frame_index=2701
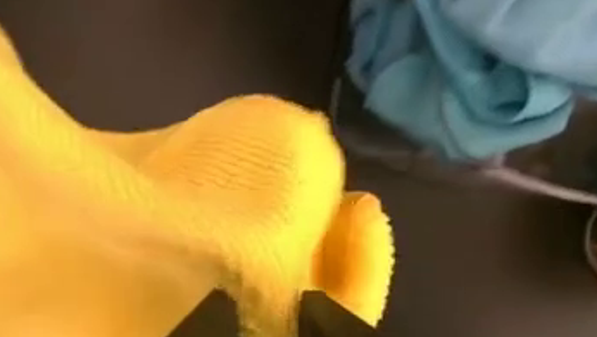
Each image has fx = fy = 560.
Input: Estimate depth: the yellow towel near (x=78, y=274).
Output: 109mm.
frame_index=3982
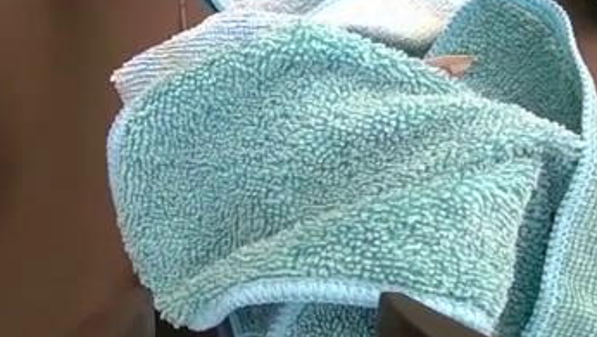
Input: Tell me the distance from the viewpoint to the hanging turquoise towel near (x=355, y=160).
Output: 166mm.
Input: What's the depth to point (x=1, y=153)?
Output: 289mm.
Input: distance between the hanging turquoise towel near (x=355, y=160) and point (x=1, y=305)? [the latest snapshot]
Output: 187mm.
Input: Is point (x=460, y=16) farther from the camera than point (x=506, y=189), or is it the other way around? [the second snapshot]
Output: Point (x=460, y=16).
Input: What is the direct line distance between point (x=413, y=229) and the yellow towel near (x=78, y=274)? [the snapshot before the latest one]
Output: 306mm.
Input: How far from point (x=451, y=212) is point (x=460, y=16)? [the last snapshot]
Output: 86mm.
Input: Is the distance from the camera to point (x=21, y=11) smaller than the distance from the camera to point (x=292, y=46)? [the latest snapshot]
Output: No.
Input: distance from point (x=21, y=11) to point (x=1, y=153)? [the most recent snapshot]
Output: 113mm.
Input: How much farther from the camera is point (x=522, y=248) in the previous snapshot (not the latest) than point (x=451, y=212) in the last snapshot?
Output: 291mm.
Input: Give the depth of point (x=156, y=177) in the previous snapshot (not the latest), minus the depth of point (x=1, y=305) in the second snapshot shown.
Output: -133mm.
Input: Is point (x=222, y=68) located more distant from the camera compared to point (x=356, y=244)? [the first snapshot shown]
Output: Yes.
